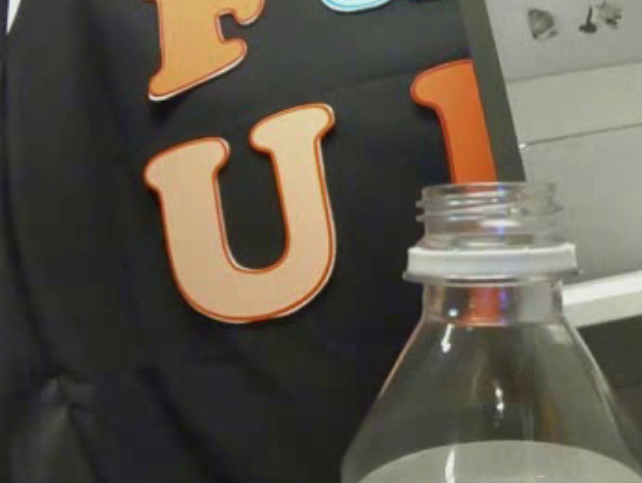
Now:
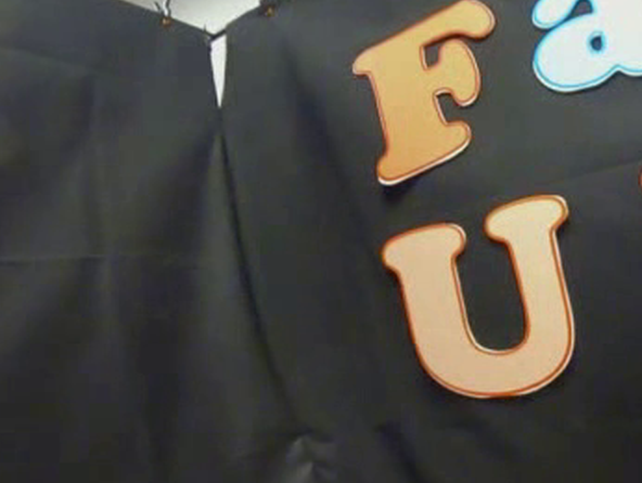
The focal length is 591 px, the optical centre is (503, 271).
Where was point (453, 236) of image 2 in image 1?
[217, 149]
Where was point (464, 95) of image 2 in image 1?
[246, 15]
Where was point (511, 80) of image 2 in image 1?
[294, 2]
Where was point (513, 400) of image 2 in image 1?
[271, 324]
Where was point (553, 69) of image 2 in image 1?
out of view
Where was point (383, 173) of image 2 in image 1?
[154, 90]
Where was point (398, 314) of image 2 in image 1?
[155, 235]
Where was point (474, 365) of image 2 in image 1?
[231, 285]
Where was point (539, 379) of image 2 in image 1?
[298, 298]
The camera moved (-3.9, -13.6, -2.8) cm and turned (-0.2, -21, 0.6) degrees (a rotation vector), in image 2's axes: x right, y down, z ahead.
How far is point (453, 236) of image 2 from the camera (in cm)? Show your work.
In image 1: (217, 149)
Lens distortion: too large to triangulate
Estimated depth ≈ 88.4 cm
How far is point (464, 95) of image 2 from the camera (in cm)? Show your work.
In image 1: (246, 15)
Lens distortion: too large to triangulate
Estimated depth ≈ 90.4 cm
